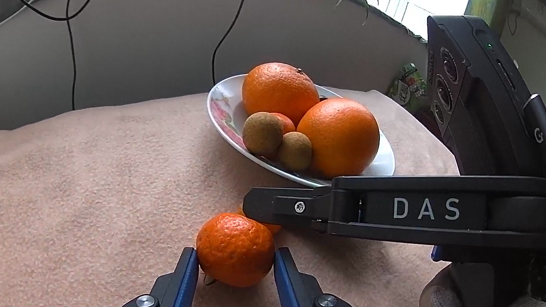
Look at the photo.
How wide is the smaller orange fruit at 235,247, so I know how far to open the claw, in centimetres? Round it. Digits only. 4
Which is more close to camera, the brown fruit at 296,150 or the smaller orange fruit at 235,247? smaller orange fruit
